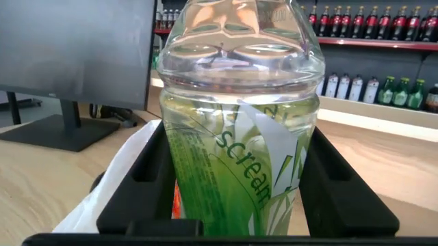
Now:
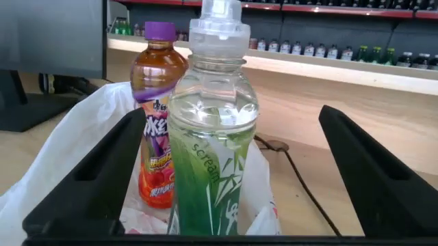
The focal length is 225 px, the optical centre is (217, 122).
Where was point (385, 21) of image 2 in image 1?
[414, 53]
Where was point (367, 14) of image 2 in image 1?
[395, 46]
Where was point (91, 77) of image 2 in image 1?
[134, 108]
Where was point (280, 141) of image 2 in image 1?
hidden
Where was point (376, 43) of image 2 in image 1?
[404, 74]
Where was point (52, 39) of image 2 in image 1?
[108, 78]
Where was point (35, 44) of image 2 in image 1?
[95, 81]
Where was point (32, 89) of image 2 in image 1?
[83, 113]
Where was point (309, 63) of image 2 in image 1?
[321, 108]
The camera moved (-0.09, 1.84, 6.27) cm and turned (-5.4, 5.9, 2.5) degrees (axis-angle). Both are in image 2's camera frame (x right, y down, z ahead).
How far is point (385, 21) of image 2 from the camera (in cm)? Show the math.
In image 1: (414, 53)
Lens distortion: small
Without the rotation = (414, 53) rotated by (5.4, -5.9, -2.5) degrees = (379, 28)
Shift in y = 28 - 21 = 7 px, too small to triangulate
Estimated depth: about 149.5 cm
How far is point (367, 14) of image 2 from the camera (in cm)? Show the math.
In image 1: (395, 46)
Lens distortion: small
Without the rotation = (395, 46) rotated by (5.4, -5.9, -2.5) degrees = (362, 21)
Shift in y = 21 - 14 = 7 px, too small to triangulate
Estimated depth: about 140.4 cm
